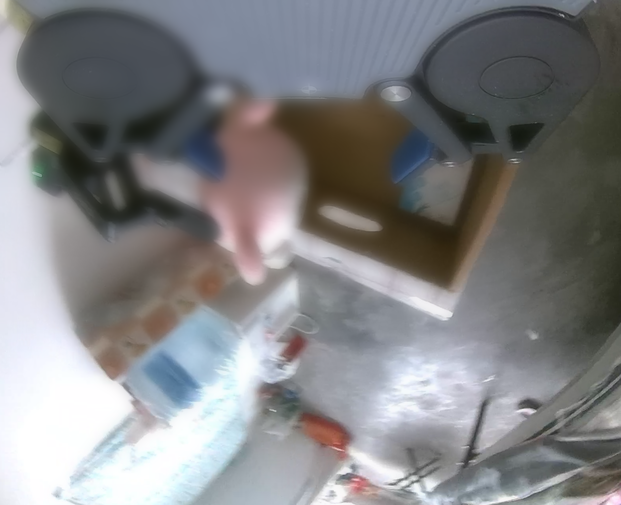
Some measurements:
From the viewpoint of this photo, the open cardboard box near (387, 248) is 0.30 metres away.
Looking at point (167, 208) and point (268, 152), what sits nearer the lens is point (167, 208).
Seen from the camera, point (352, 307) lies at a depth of 1.12 metres.
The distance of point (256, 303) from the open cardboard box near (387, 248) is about 0.75 metres.
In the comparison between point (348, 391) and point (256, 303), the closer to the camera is point (256, 303).
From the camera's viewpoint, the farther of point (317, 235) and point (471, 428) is point (471, 428).
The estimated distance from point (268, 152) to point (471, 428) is 1.55 metres.
